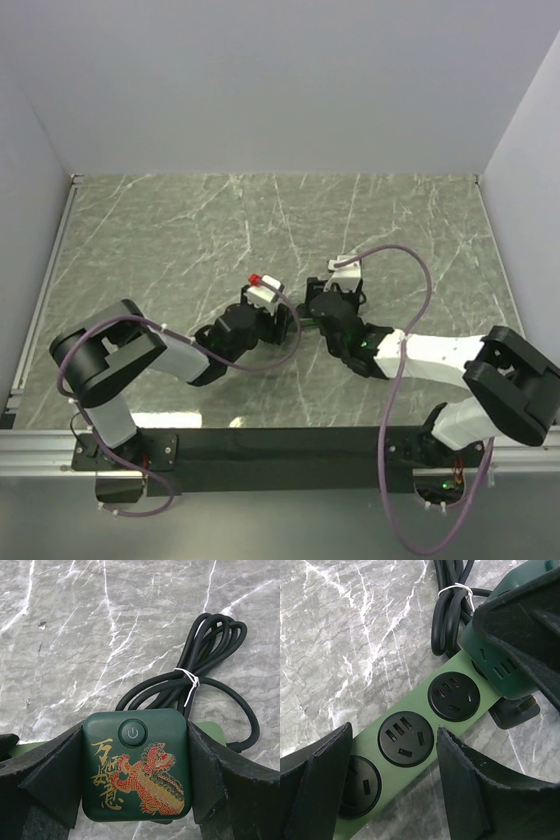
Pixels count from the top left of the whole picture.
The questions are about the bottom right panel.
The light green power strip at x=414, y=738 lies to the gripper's right.
